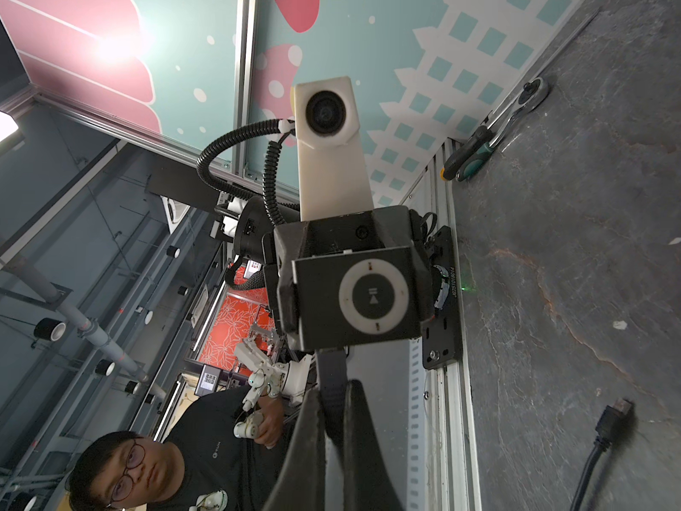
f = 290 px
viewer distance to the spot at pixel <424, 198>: 60.3 centimeters
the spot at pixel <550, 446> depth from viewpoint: 23.0 centimeters
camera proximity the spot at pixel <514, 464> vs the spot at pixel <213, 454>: the spot at pixel <514, 464>
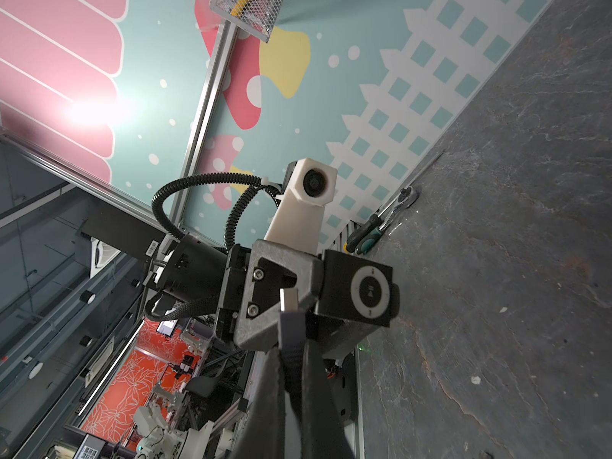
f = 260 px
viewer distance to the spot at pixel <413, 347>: 30.6 centimeters
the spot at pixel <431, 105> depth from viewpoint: 51.2 centimeters
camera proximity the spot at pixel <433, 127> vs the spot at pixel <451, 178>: the spot at pixel <451, 178>
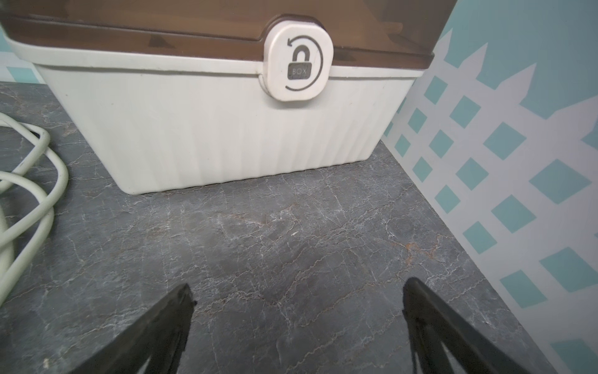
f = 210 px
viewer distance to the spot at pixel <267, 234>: 21.3 centimeters
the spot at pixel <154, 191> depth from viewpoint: 21.9 centimeters
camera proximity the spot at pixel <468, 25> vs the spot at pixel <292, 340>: the spot at pixel <292, 340>
